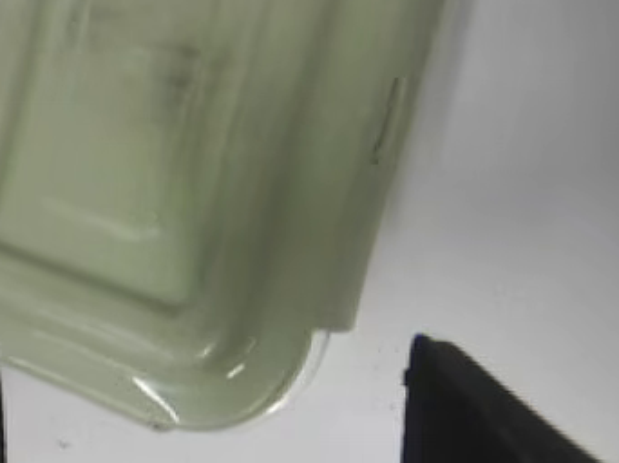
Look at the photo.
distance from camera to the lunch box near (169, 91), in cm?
18.7
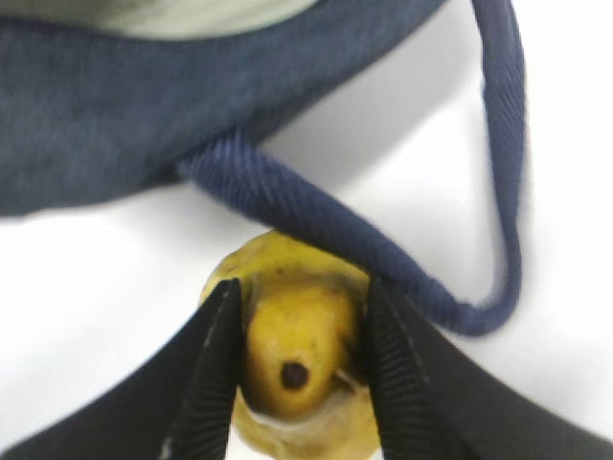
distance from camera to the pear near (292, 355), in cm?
9.6
